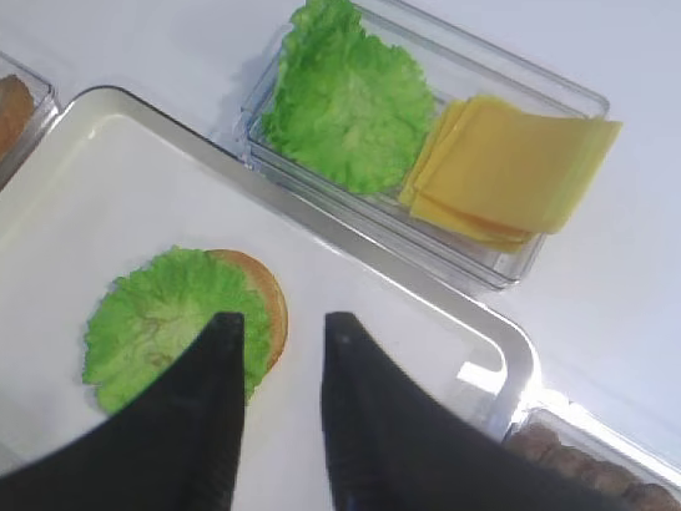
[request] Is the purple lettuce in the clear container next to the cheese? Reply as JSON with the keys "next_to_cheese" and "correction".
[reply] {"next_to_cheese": true, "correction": "The lettuce is green, not purple."}
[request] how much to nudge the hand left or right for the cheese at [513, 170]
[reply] right by 0.144 m
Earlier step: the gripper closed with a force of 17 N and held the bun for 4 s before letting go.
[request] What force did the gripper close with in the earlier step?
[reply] 17 N
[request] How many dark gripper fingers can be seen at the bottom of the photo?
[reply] Two
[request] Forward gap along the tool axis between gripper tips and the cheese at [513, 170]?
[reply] about 0.262 m
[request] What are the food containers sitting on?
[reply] They are sitting on a plain white surface.
